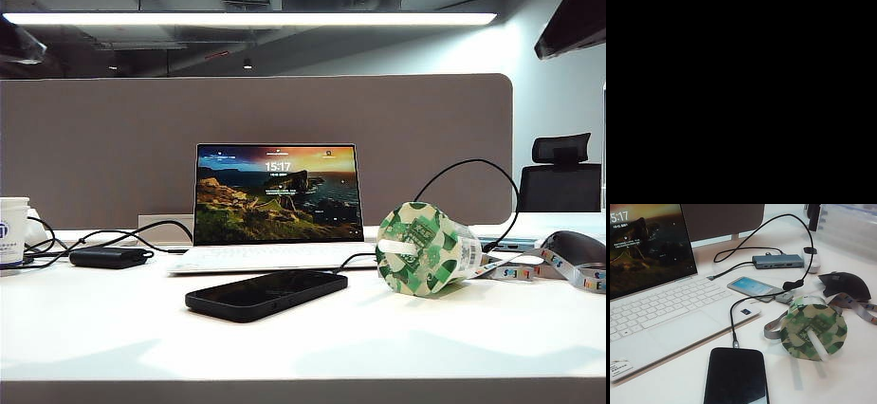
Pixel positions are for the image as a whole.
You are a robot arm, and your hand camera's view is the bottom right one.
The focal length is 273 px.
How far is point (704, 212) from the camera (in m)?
0.767
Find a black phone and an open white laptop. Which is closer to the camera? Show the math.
Black phone: at (737, 396), depth: about 34.8 cm
Open white laptop: at (640, 305), depth: about 53.4 cm
Comparison: 34.8 < 53.4
Closer: black phone
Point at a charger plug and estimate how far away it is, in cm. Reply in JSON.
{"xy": [735, 343], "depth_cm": 44.3}
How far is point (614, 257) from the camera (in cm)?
54.2
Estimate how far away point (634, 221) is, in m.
0.555
